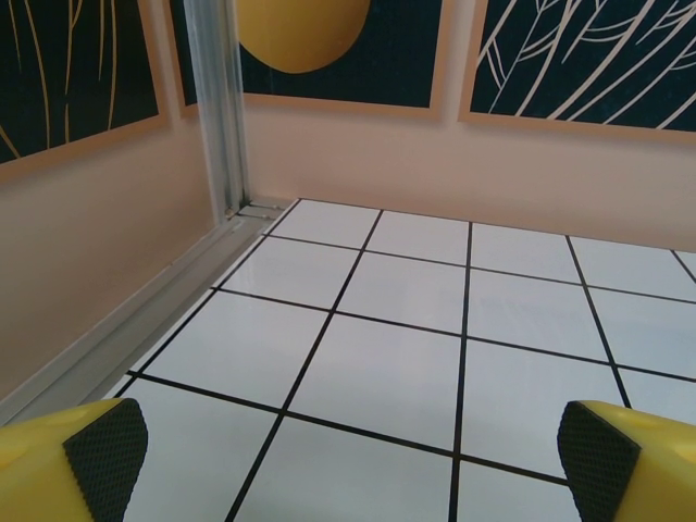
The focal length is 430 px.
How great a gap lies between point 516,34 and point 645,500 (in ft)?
1.406

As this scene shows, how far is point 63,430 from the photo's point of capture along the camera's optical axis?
0.249ft

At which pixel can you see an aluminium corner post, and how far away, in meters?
[223,103], 0.484 meters

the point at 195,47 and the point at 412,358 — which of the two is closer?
the point at 412,358

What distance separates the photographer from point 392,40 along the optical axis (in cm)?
43.0

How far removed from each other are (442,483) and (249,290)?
21.1 centimetres

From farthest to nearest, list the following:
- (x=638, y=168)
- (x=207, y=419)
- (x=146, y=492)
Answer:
(x=638, y=168), (x=207, y=419), (x=146, y=492)

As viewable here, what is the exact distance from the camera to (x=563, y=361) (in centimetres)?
29.3

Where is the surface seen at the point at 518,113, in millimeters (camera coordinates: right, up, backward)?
(173, 150, -429)

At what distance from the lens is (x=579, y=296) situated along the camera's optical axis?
0.359 m

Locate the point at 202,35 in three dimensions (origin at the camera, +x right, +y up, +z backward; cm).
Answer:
(-14.9, 23.8, -44.4)

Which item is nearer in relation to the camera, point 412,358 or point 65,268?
point 412,358

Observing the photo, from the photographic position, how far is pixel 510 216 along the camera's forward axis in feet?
1.579

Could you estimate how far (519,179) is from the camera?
18.10 inches

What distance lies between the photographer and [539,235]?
0.452 metres

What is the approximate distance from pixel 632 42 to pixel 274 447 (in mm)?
439

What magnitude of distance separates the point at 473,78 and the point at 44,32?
0.362m

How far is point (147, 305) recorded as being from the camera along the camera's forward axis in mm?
343
